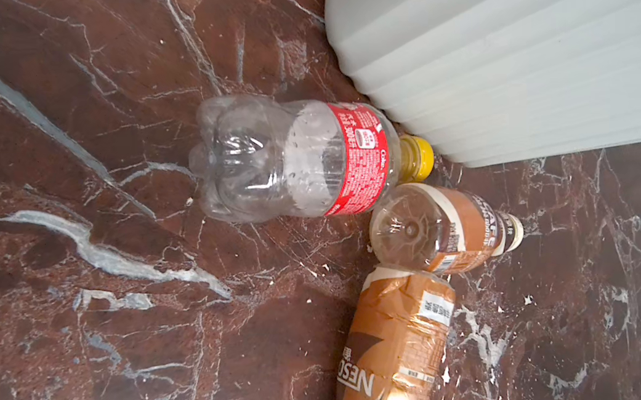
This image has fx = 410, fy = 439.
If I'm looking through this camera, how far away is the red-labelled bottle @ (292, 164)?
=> Approximately 204 mm.
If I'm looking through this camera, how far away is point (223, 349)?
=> Approximately 228 mm.
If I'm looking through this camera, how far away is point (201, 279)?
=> Approximately 226 mm.
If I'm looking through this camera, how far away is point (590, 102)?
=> Approximately 238 mm.
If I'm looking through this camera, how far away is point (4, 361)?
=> Approximately 167 mm.
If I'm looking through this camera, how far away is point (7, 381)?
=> Approximately 167 mm.
